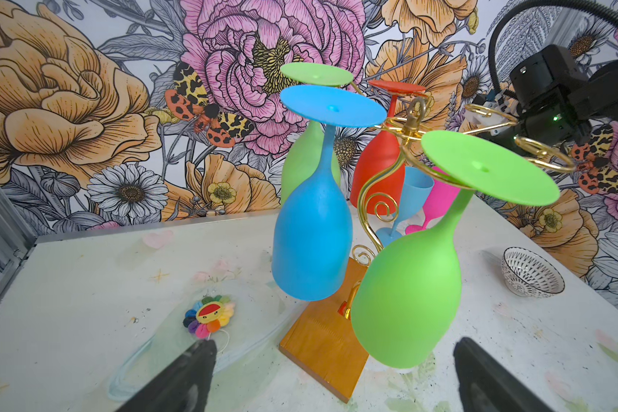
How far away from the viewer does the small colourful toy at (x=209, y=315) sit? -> 38.2 centimetres
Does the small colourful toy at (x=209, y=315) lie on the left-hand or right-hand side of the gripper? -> left
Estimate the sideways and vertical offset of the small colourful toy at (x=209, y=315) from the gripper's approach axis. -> left by 18.8 centimetres / down by 21.5 centimetres
